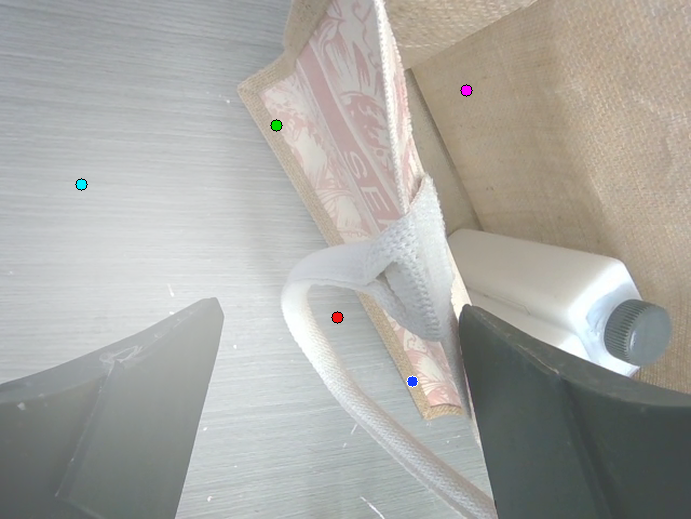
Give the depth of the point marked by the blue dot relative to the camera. Roughly 15.5 inches
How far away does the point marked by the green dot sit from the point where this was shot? Roughly 12.3 inches
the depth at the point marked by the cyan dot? Roughly 11.1 inches
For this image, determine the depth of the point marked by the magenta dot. Roughly 11.1 inches
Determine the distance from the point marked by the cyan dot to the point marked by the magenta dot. Roughly 10.5 inches
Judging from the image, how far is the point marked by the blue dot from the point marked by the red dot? Roughly 3.9 inches
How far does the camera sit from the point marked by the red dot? Roughly 14.3 inches
